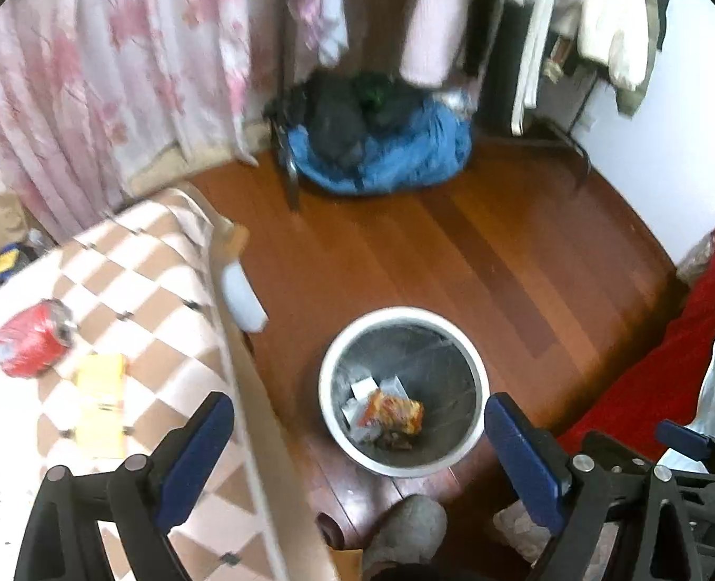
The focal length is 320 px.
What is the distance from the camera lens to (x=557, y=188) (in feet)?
3.814

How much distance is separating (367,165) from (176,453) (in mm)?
863

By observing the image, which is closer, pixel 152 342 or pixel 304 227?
pixel 152 342

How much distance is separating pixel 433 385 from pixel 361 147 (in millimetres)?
605

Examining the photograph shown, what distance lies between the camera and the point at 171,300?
0.284 m

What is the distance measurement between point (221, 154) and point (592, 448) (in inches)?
50.46

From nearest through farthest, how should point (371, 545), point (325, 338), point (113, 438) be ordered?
point (113, 438)
point (371, 545)
point (325, 338)

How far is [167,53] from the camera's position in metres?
0.682

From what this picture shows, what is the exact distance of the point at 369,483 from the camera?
0.576m

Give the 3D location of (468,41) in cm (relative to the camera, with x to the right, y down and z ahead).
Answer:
(41.7, -94.4, 89.4)

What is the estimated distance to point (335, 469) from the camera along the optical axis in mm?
586

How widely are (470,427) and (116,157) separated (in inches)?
51.61

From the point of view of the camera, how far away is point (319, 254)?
33.68 inches

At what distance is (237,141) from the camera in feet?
2.967

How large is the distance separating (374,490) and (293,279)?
53.3 centimetres

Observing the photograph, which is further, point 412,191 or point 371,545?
point 412,191

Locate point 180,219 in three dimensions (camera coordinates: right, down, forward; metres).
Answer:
(-0.222, -0.090, 0.355)

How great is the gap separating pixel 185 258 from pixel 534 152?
157.1 centimetres

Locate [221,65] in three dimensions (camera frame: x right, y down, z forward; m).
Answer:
(-0.391, -0.658, 0.707)

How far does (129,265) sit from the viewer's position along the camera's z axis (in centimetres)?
30.1

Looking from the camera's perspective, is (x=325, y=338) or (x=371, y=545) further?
(x=325, y=338)

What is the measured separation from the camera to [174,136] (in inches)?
39.78

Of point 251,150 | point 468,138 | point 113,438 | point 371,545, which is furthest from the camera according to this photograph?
point 251,150
